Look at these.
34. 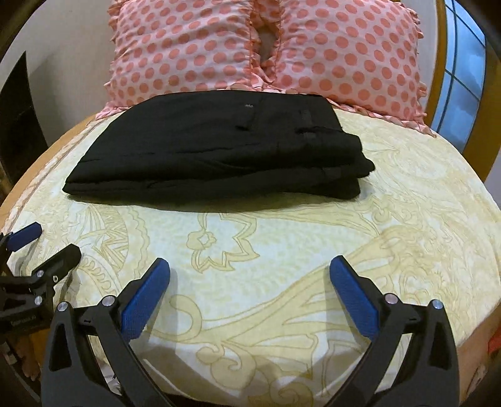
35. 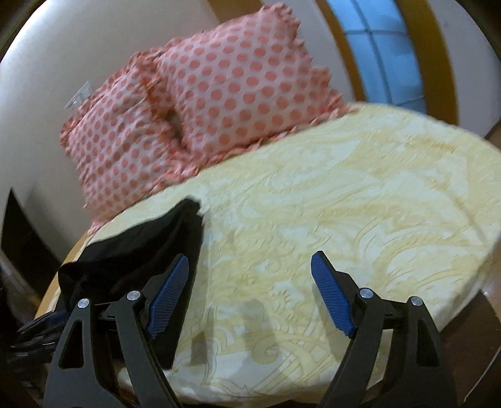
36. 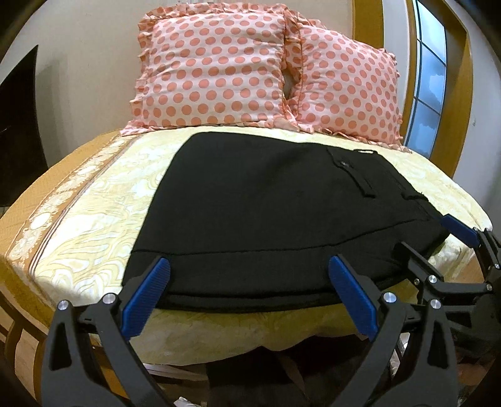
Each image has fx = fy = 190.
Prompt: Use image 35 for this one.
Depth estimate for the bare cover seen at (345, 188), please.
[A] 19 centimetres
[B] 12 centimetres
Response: [A]

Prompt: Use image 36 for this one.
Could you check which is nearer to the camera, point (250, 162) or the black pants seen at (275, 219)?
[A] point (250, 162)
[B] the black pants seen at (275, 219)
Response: [B]

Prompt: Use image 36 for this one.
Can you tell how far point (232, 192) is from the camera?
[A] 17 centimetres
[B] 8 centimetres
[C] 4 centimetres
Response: [A]

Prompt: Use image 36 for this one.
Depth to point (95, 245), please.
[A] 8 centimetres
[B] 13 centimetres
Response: [B]

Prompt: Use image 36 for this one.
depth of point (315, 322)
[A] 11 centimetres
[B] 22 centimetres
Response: [A]

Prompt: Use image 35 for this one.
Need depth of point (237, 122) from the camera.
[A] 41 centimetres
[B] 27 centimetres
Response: [A]

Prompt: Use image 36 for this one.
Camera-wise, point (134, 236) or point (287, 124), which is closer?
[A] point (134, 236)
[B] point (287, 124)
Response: [A]

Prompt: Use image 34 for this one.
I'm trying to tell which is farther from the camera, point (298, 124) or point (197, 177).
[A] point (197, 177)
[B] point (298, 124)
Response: [B]

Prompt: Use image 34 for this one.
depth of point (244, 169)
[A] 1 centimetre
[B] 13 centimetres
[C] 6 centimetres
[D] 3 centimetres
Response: [B]

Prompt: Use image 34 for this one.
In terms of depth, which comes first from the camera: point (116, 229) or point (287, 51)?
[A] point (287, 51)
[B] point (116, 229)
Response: [B]

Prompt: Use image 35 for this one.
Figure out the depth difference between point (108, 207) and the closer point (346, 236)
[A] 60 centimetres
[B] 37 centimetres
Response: [B]

